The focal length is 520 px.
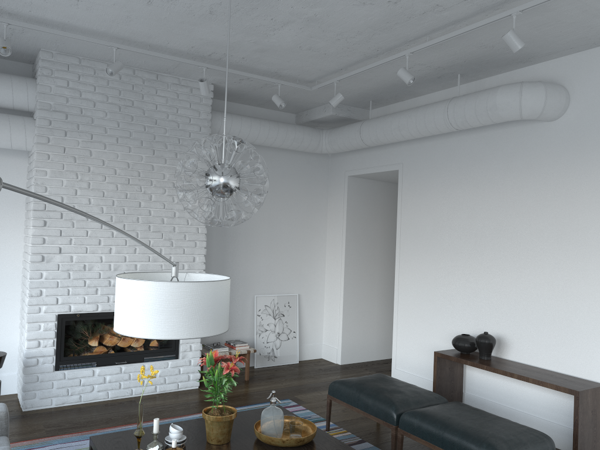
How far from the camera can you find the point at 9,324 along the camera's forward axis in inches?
198

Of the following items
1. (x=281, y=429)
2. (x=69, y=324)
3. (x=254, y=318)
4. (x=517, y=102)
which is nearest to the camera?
(x=281, y=429)

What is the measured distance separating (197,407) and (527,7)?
421 cm

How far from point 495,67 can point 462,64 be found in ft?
1.03

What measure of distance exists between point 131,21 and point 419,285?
12.3 feet

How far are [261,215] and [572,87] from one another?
144 inches

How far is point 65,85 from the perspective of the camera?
186 inches

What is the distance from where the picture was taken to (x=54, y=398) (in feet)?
15.5

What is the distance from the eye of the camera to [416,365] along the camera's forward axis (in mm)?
5577

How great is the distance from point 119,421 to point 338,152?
3851 mm

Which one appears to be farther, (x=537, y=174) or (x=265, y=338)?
(x=265, y=338)

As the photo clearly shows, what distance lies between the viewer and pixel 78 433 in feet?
13.5

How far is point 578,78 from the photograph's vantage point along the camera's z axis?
422cm

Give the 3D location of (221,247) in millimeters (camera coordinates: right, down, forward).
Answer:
(-943, 270, 6220)

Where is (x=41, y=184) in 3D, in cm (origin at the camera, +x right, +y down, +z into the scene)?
(-231, -36, 464)

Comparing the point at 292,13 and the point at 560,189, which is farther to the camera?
the point at 560,189

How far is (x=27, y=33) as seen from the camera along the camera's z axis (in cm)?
430

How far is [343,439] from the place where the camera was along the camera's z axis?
13.8 feet

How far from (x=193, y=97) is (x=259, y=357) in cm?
318

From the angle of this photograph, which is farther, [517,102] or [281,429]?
[517,102]

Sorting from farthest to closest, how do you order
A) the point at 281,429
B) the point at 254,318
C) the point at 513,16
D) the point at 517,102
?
the point at 254,318 > the point at 517,102 > the point at 513,16 > the point at 281,429

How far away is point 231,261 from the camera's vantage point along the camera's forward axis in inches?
248

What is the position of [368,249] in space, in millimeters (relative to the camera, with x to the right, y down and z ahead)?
(920, 325, 6940)
